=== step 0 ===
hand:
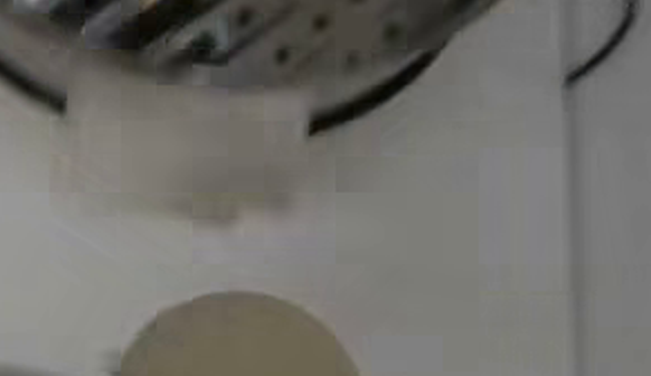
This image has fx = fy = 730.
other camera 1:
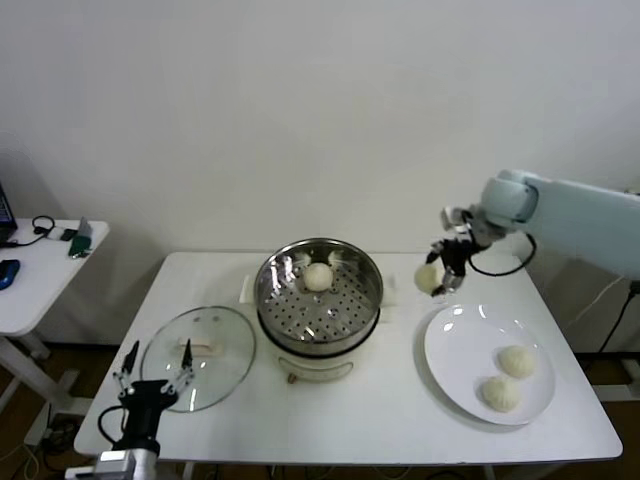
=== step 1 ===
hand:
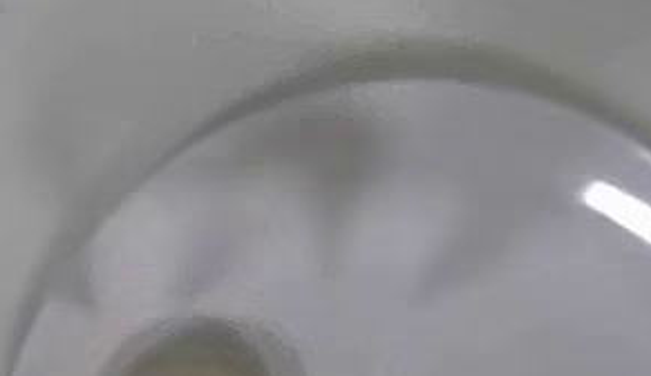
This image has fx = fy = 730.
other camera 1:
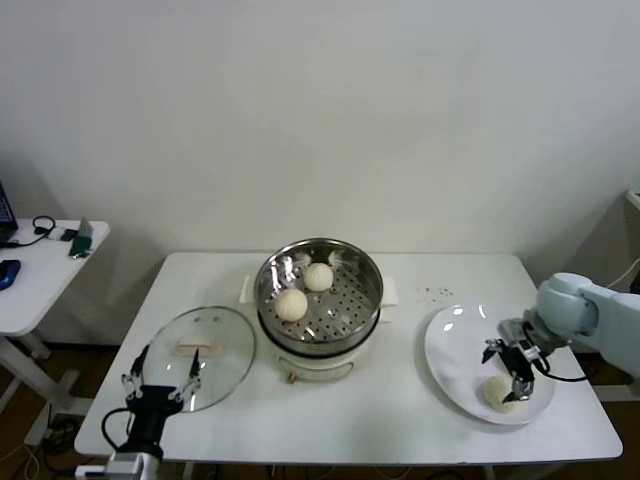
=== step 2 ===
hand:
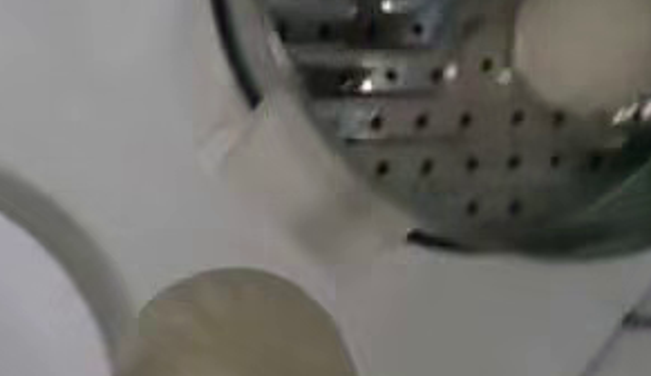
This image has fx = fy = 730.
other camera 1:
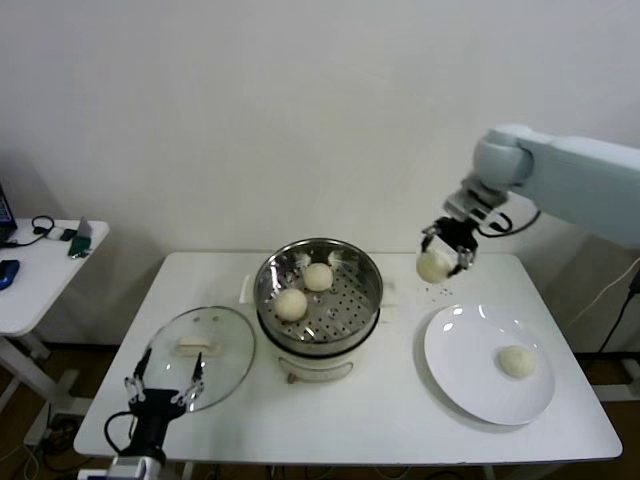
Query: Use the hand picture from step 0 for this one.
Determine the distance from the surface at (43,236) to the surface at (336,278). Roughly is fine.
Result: Roughly 0.18 m
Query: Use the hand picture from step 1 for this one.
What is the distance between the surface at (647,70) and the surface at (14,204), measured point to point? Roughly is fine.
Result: Roughly 0.26 m
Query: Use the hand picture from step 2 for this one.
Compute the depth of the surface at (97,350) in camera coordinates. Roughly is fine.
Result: Roughly 0.45 m
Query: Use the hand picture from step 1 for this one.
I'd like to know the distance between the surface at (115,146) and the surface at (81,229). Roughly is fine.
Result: Roughly 0.04 m
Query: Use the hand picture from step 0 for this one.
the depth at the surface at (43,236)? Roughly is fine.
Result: Roughly 0.41 m
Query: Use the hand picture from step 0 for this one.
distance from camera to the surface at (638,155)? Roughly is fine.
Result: Roughly 0.56 m
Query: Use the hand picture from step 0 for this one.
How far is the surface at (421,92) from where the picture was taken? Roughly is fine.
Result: Roughly 0.52 m
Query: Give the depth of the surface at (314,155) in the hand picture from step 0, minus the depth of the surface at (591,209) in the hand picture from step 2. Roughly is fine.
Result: 0.08 m
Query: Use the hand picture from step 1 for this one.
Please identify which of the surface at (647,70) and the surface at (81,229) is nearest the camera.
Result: The surface at (81,229)
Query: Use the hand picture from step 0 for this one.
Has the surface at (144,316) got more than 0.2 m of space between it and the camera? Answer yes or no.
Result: Yes
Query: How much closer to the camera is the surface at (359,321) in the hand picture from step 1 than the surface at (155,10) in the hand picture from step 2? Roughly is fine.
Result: 0.20 m
